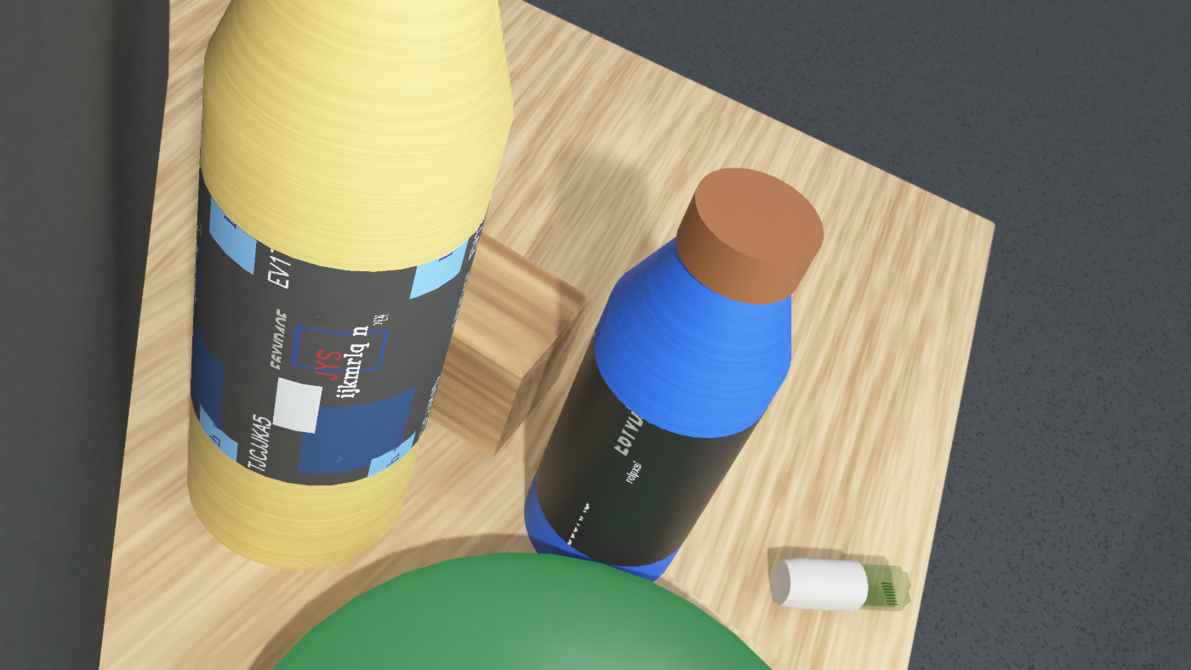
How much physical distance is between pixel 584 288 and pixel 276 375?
0.17 meters

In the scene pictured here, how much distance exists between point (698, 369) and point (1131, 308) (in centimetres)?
176.3

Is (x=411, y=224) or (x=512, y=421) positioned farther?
(x=512, y=421)

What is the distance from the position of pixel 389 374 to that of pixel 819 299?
0.23 meters

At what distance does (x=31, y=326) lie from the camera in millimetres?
145

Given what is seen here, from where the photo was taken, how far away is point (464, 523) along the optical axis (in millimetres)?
333

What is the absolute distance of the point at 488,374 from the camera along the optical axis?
328mm

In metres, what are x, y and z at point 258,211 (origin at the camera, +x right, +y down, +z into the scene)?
(-0.064, -0.023, 0.221)

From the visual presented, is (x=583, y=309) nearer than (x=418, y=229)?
No

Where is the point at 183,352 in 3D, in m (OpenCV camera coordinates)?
(-0.121, 0.005, 0.346)

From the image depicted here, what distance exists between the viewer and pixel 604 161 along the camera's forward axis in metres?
0.46

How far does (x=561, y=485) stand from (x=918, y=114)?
1.86 m

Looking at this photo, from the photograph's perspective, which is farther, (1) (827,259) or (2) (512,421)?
(1) (827,259)

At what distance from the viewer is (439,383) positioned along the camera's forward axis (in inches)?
13.41

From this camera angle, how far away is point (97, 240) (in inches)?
8.48

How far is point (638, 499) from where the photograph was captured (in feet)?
0.97

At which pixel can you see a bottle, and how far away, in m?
[675, 377], 0.266 m

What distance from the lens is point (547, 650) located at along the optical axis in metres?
0.30
